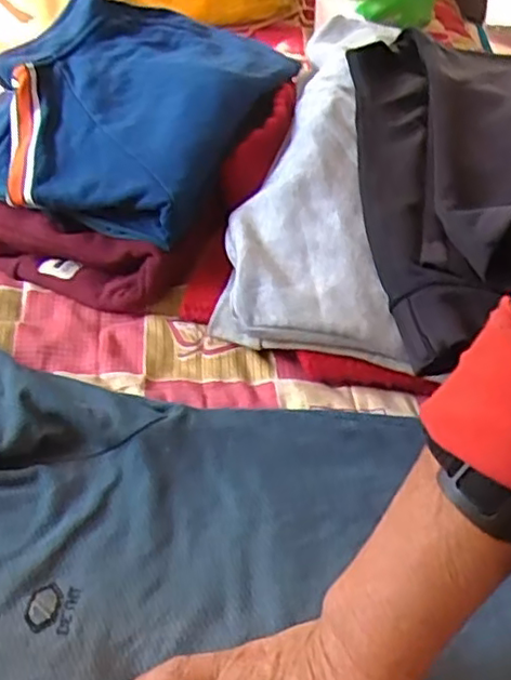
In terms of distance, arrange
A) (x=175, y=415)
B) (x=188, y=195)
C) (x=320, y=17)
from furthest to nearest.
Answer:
(x=320, y=17) → (x=188, y=195) → (x=175, y=415)

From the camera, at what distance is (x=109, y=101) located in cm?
60.7

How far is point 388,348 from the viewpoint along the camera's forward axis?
0.499 metres

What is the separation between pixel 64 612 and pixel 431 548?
0.712 feet

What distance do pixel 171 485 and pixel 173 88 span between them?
35.5cm

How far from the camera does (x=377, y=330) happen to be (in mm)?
496

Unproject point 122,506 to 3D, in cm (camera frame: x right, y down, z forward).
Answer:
(-8.5, 10.7, 44.8)

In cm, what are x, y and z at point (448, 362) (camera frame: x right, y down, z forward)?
(12.9, 1.5, 47.5)

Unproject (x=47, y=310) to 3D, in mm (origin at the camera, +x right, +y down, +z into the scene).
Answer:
(-172, -24, 573)

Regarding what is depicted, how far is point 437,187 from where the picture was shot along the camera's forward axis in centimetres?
56.3

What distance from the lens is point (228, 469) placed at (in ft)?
1.528

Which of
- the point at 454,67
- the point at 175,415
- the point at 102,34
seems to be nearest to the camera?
the point at 175,415

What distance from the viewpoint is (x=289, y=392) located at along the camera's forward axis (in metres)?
0.522

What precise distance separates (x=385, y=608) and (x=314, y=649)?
0.050 m

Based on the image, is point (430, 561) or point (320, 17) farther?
point (320, 17)

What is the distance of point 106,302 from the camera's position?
22.45 inches

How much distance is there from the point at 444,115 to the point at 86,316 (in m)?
0.367

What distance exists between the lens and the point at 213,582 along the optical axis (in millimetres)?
416

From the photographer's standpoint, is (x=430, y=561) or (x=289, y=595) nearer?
(x=430, y=561)

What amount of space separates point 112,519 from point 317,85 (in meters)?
0.447

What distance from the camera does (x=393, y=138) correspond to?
1.980ft

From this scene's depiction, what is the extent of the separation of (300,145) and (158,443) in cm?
29.0
